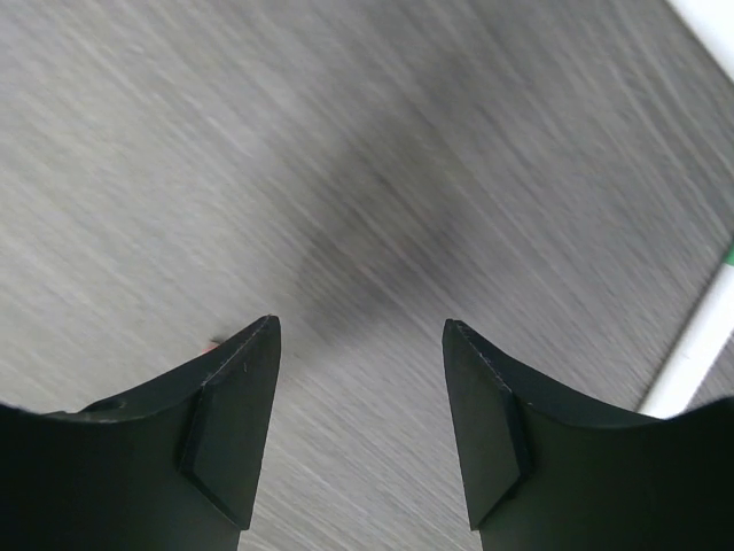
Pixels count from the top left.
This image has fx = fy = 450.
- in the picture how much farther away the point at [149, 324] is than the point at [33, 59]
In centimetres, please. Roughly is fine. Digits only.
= 3
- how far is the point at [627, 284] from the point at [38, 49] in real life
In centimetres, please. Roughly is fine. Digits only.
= 22
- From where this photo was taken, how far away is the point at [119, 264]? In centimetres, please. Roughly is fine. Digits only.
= 16
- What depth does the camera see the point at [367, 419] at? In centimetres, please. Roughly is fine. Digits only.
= 19
